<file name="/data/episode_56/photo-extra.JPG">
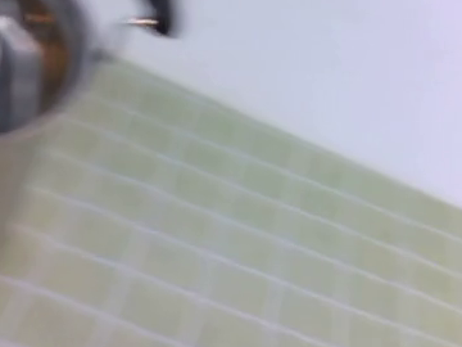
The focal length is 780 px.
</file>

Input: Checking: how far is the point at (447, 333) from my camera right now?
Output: 0.554 m
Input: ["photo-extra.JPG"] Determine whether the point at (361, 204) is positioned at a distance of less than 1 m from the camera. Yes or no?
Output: yes
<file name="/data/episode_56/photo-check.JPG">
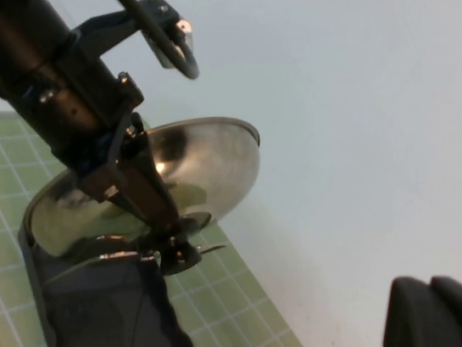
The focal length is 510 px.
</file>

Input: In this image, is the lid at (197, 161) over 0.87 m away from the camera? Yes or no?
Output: no
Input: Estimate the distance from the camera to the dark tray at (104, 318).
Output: 0.530 m
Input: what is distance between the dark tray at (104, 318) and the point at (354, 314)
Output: 0.287 m
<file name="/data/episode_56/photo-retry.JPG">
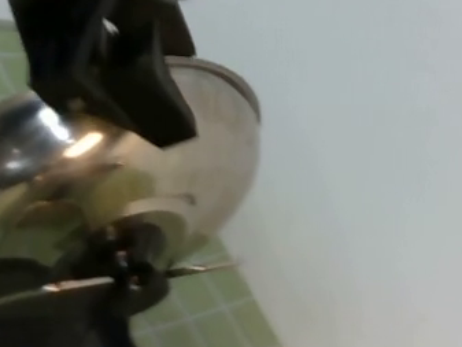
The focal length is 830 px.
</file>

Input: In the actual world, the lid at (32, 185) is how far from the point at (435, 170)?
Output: 0.297 m
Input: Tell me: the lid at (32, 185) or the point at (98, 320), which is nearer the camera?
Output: the lid at (32, 185)
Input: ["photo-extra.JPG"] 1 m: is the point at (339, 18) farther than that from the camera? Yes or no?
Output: no
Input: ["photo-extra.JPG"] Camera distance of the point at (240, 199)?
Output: 0.566 m
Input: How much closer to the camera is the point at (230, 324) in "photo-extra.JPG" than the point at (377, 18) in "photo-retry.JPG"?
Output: 0.124 m
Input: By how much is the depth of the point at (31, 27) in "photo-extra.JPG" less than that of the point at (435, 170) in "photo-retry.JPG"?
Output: 0.131 m
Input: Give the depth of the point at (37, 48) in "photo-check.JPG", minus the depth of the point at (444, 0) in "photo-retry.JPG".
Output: -0.282 m
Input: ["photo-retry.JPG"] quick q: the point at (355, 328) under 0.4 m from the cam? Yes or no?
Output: no
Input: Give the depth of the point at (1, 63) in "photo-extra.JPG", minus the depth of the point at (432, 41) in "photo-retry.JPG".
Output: -0.098 m
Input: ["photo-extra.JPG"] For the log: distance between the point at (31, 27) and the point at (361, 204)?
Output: 0.301 m
